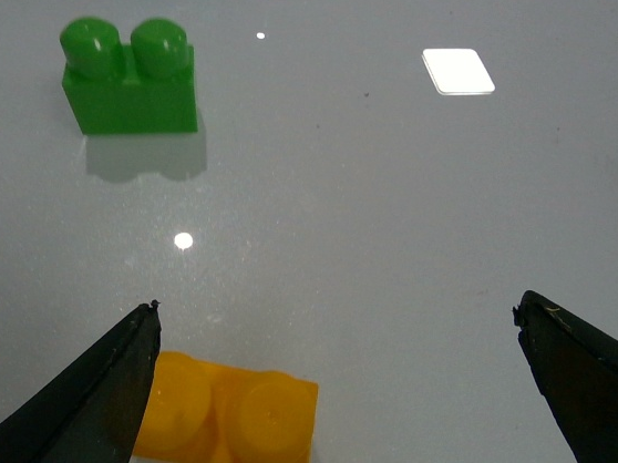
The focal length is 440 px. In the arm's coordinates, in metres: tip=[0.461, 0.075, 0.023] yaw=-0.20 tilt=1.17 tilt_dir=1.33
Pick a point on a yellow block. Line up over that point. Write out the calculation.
Yellow block: pixel (226, 419)
Spot straight below the gripper: (273, 401)
Gap right in the image ≈ -0.020 m
Gap up in the image ≈ -0.017 m
Image right, in the arm's axes = (cos(yaw), sin(yaw)) = (cos(-0.20), sin(-0.20)) = (0.980, -0.199)
Image up, in the arm's axes = (-sin(yaw), cos(yaw)) = (0.199, 0.980)
Move = gap right × image right + gap up × image up = -0.020 × (0.980, -0.199) + (-0.017) × (0.199, 0.980) = (-0.023, -0.013) m
Target = tip + move = (0.461, 0.075) + (-0.023, -0.013) = (0.438, 0.062) m
Distance to move = √((-0.023)² + (-0.013)²) = 0.026 m
Lined up to begin with (within 0.02 m)? 0.026 ≥ 0.02, so no
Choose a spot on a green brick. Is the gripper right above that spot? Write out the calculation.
Green brick: pixel (130, 80)
Spot straight below the gripper: (273, 401)
Gap right in the image ≈ -0.082 m
Gap up in the image ≈ 0.136 m
Image right, in the arm's axes = (cos(yaw), sin(yaw)) = (cos(-0.20), sin(-0.20)) = (0.980, -0.199)
Image up, in the arm's axes = (-sin(yaw), cos(yaw)) = (0.199, 0.980)
Move = gap right × image right + gap up × image up = -0.082 × (0.980, -0.199) + 0.136 × (0.199, 0.980) = (-0.053, 0.150) m
Target = tip + move = (0.461, 0.075) + (-0.053, 0.150) = (0.408, 0.225) m
Distance to move = √((-0.053)² + 0.150²) = 0.159 m
Lined up (within 0.02 m)? 0.159 ≥ 0.02, so no
